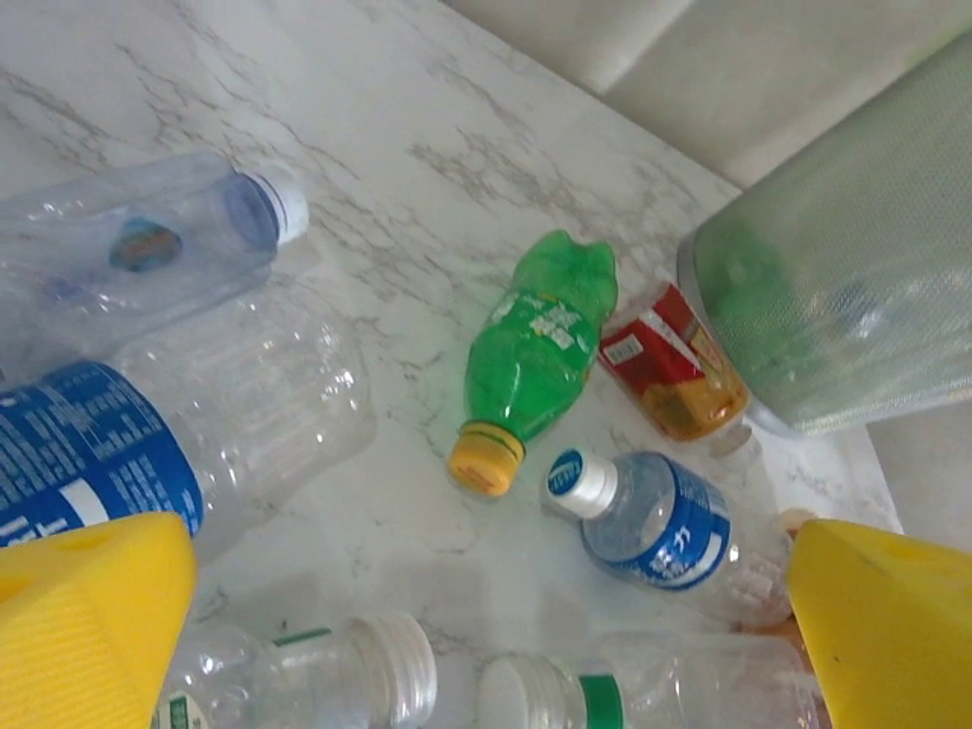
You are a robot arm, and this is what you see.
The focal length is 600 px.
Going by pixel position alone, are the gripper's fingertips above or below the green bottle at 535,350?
The gripper's fingertips appear below the green bottle at 535,350 in the photo.
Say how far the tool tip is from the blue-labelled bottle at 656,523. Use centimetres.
I'd put it at 20.8 centimetres.
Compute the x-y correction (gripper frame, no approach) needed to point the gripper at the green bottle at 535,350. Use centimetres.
In gripper coordinates, pointing the fingers straight at the green bottle at 535,350 calls for a shift of 2.0 centimetres to the right and 6.0 centimetres down.
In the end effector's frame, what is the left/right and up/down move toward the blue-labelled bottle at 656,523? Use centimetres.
It's 7.8 centimetres to the right and 13.2 centimetres down in the gripper's frame.
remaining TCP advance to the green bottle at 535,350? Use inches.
7.0 inches more.
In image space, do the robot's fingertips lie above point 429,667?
Yes.
